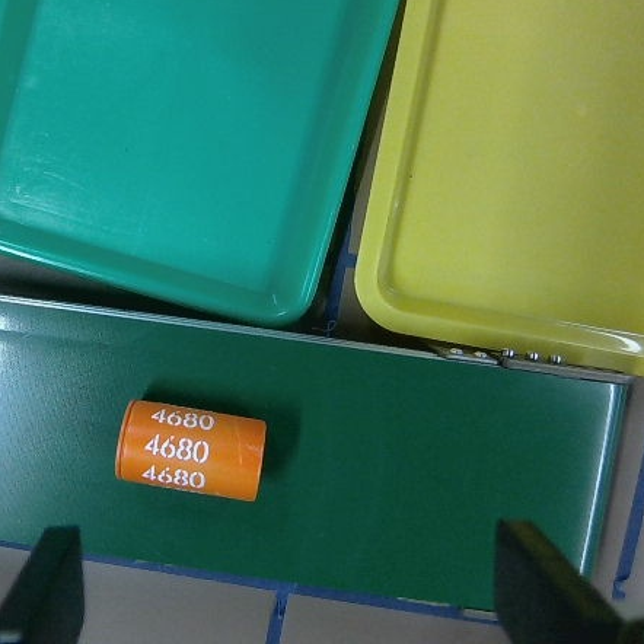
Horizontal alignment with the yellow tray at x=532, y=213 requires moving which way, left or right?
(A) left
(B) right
(B)

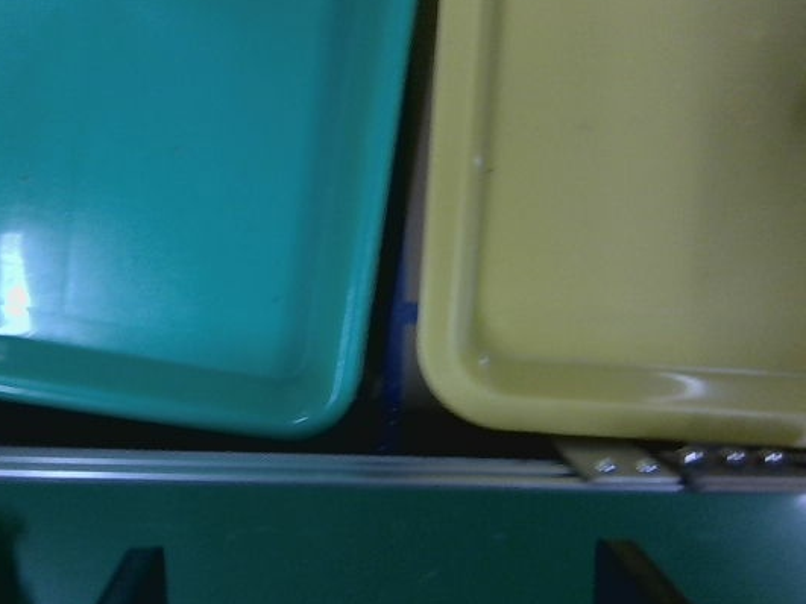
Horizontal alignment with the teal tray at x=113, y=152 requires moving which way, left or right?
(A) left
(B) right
(A)

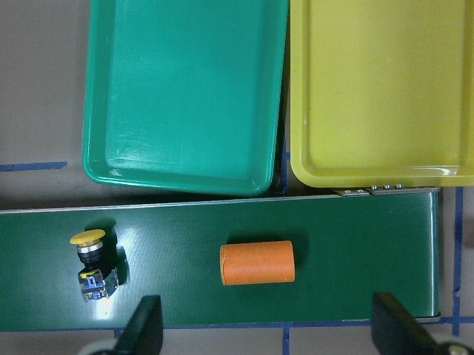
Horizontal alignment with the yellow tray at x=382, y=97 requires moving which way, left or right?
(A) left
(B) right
(B)

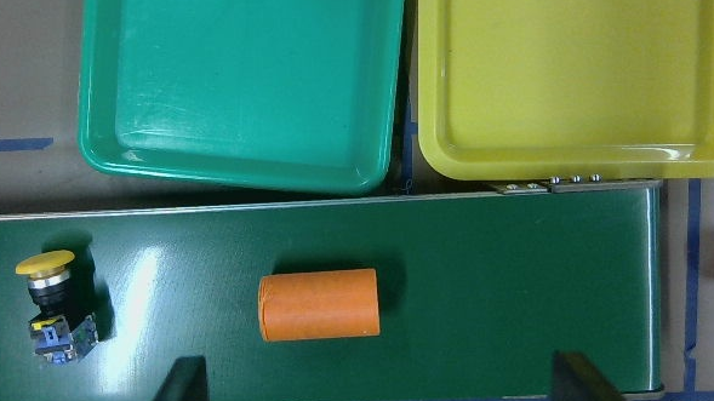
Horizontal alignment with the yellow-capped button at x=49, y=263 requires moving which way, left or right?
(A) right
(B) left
(B)

